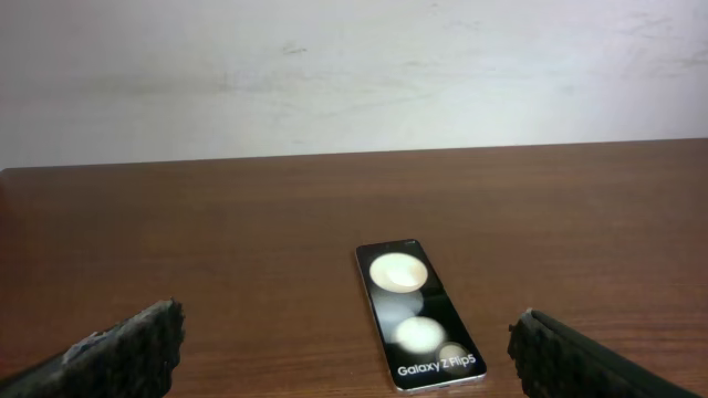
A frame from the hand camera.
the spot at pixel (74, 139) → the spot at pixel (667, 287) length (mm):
816
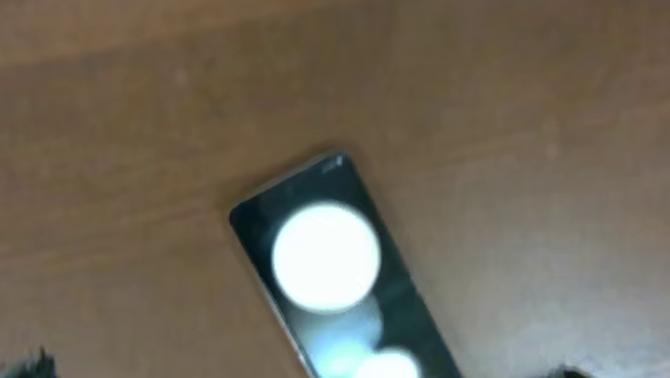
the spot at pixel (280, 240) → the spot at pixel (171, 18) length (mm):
126
